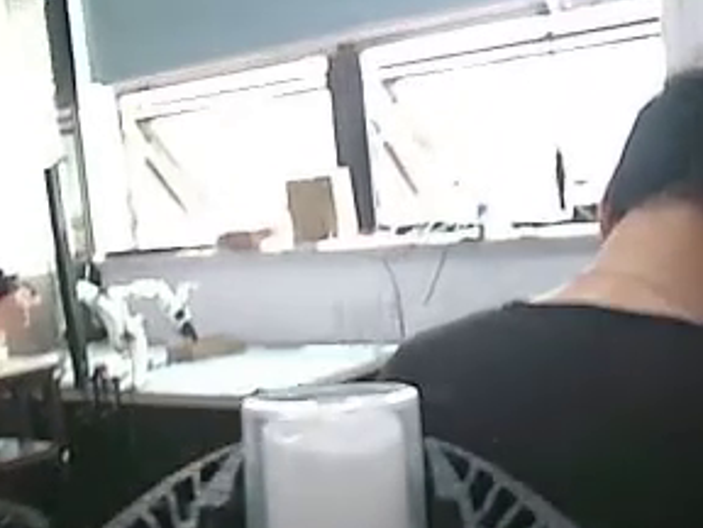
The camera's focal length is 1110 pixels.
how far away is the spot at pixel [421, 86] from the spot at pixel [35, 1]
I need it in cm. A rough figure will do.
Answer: 137
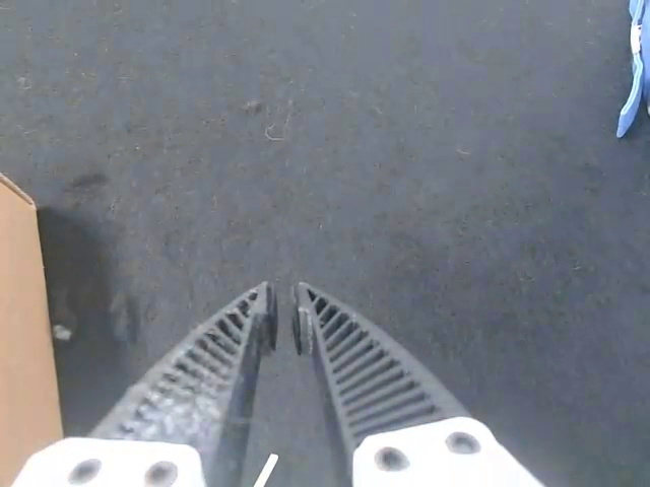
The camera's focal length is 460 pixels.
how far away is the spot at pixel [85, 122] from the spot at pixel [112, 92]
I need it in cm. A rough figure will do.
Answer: 2
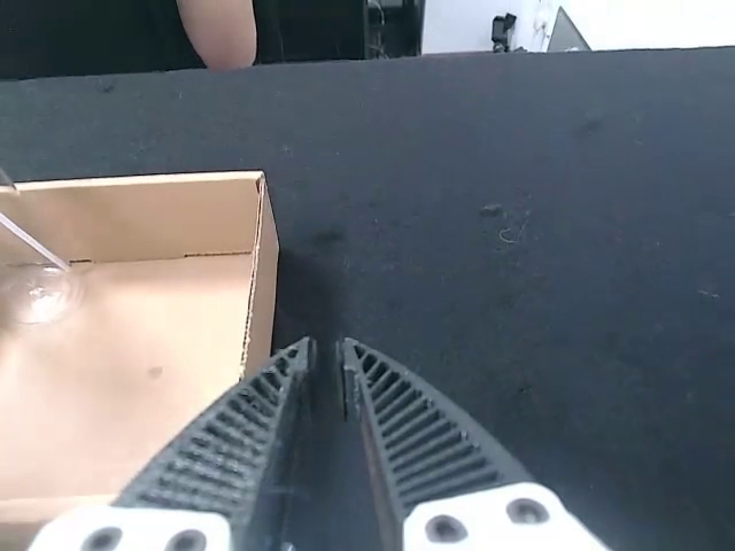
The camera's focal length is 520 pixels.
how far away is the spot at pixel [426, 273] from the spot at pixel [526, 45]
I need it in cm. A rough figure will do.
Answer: 88
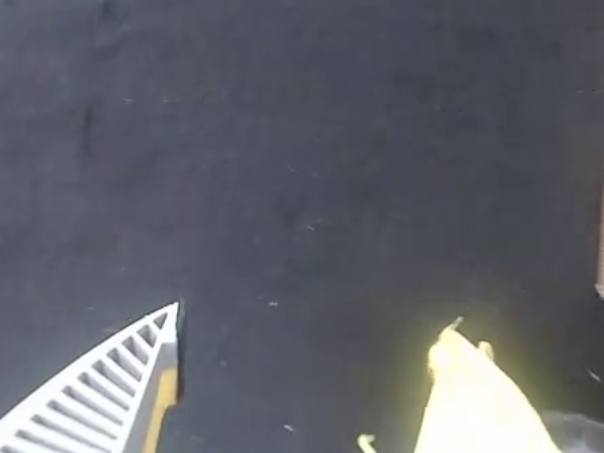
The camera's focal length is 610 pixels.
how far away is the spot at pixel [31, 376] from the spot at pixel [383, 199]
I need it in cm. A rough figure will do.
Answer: 13
